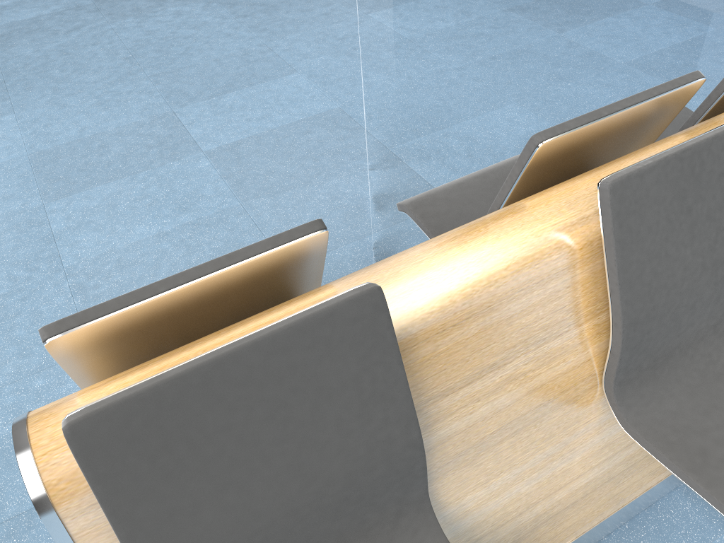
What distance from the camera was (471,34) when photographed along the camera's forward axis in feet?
12.4

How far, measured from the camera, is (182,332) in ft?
3.78

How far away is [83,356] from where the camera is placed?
104 centimetres

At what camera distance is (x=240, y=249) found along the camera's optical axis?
1056 mm

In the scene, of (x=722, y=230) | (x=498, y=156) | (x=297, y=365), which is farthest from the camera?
(x=498, y=156)

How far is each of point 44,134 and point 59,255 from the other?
1.05 m

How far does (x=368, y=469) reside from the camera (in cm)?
106

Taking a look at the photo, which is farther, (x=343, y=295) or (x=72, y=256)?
(x=72, y=256)

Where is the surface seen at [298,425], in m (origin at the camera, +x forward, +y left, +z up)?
(0.97, 0.10, -0.24)

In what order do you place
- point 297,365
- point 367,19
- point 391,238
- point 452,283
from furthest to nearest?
point 367,19 > point 391,238 > point 452,283 > point 297,365

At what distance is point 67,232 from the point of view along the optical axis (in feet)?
8.52

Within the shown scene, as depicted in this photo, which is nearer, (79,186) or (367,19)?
(79,186)

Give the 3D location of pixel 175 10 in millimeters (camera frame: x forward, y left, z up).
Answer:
(4387, 1303, 1823)

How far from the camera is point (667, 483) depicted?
5.28 feet

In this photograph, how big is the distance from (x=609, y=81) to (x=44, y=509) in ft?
10.5

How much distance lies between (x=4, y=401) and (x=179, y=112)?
1.82 metres

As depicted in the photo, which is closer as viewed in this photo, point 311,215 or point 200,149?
point 311,215

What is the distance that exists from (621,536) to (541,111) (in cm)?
211

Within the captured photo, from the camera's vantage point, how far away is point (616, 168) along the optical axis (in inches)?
52.8

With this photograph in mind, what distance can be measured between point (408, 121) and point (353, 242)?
0.93m

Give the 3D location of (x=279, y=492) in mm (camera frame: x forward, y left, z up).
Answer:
(988, 130, -348)

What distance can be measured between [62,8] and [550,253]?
4.62m

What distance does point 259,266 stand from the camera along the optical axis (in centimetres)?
109
